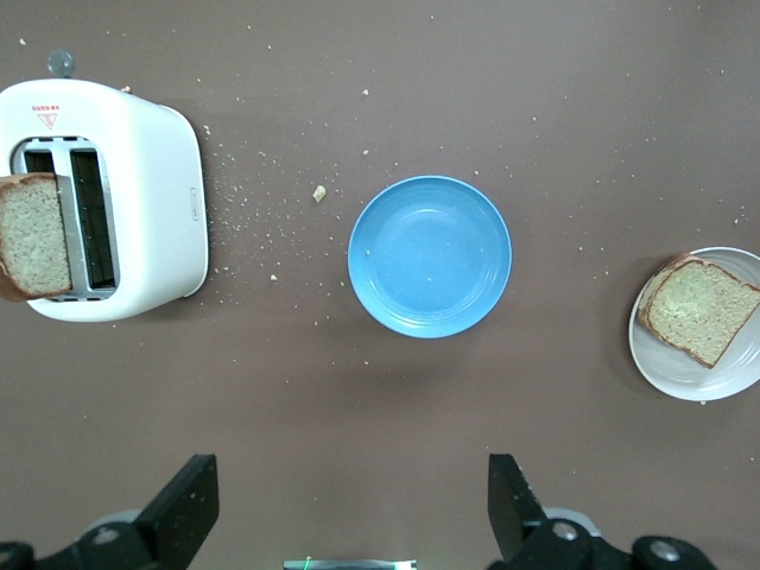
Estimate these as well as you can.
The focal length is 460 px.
Please work out how wide the blue plate is.
Answer:
19.8 centimeters.
What's the camera depth reading for the blue plate?
Answer:
57.2 centimeters.
